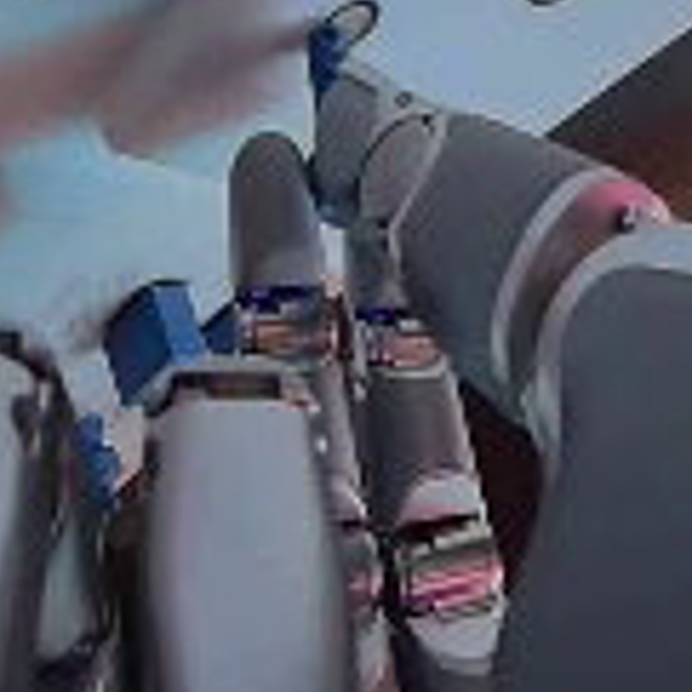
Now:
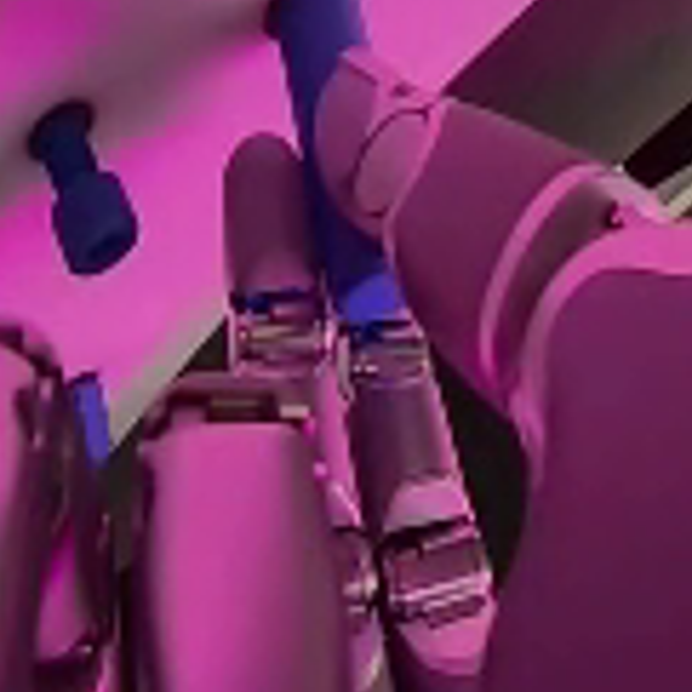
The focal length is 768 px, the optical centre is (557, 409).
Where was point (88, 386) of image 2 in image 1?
hidden
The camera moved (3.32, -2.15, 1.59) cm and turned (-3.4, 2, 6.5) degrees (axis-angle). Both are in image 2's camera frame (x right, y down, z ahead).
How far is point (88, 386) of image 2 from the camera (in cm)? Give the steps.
Match in image 1: hidden, so can't triangulate
Depth: about 18.6 cm
